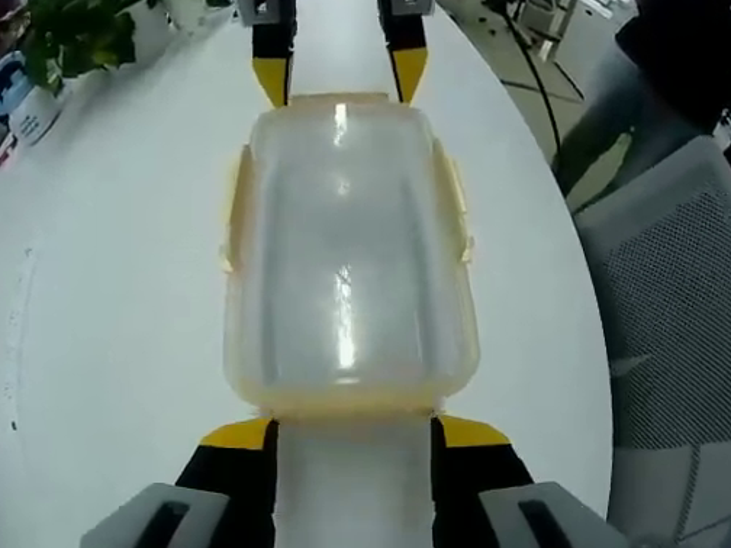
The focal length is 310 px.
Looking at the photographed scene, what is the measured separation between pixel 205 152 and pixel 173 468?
269mm

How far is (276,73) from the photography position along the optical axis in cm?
15.3

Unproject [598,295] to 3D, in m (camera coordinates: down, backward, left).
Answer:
(0.018, -0.221, -0.212)

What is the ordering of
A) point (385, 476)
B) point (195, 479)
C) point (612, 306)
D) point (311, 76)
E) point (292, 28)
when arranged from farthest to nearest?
point (311, 76) → point (612, 306) → point (385, 476) → point (292, 28) → point (195, 479)

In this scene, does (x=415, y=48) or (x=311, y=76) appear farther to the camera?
(x=311, y=76)

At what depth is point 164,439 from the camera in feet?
0.512

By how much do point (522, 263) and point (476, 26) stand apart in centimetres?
290.9

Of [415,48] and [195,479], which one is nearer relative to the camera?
[195,479]

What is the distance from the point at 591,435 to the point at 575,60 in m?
2.763

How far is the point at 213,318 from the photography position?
0.629 ft

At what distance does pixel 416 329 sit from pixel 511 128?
0.260m

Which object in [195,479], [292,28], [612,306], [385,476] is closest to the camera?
[195,479]

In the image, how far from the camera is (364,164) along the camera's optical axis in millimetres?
183

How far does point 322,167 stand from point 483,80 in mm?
288

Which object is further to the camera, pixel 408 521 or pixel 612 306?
pixel 612 306

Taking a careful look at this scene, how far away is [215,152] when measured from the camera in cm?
24.8

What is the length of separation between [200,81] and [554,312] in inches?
18.30

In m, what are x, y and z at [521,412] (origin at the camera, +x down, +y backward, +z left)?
(0.094, -0.175, -0.107)

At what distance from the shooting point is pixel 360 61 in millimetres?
313

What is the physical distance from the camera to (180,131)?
0.857ft

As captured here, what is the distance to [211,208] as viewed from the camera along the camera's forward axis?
22.4cm

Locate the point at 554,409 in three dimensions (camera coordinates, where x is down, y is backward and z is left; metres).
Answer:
(0.098, -0.175, -0.137)

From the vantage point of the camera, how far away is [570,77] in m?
1.692
